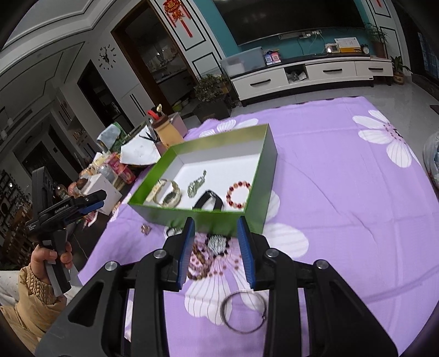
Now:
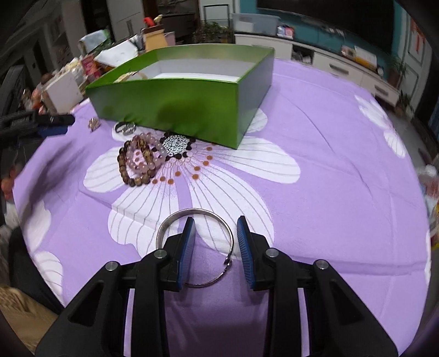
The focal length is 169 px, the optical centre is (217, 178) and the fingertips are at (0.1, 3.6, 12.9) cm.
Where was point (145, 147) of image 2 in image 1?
[197, 251]
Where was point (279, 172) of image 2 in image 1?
[292, 249]
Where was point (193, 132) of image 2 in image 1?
[227, 231]
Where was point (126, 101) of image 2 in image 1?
[166, 209]
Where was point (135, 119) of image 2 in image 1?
[179, 224]
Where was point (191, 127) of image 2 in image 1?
[225, 227]
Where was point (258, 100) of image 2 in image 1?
[270, 182]
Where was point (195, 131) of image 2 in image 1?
[229, 230]
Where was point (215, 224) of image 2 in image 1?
[254, 296]
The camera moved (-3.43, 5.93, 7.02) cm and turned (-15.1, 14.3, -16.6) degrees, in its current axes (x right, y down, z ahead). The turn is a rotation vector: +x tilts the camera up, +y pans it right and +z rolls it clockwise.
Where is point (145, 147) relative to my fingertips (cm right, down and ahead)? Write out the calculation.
Same point in image 1: (197, 251)
Lens distortion: too large to triangulate
Estimated depth ≈ 17.1 cm
Right of the camera ≈ -7.8 cm
Down from the camera ≈ -3.4 cm
Offset = (right, down, depth) - fingertips = (-7.8, -3.4, 17.1) - (0.1, 3.6, 12.9) = (-7.9, -7.0, 4.2) cm
Between the fingers? no
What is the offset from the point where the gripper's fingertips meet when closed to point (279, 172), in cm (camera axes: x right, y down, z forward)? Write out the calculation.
Same point in image 1: (292, 249)
Lens distortion: too large to triangulate
Estimated depth ≈ 14.9 cm
Right of the camera ≈ 5.7 cm
Down from the camera ≈ -0.6 cm
Offset = (right, down, depth) - fingertips = (5.7, -0.6, 14.9) - (0.1, 3.6, 12.9) = (5.6, -4.2, 2.0) cm
Between the fingers? no
